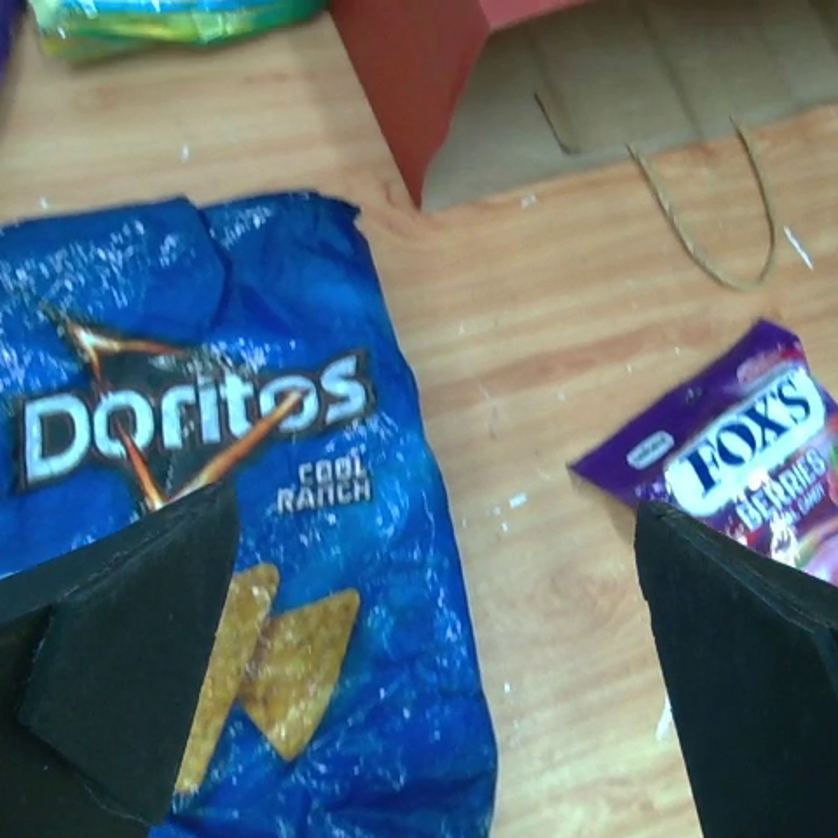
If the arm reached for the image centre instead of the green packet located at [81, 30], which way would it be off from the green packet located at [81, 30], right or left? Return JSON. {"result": "right"}
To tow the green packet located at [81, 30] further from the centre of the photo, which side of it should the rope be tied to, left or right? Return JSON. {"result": "left"}
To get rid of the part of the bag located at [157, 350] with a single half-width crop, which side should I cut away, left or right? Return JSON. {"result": "left"}
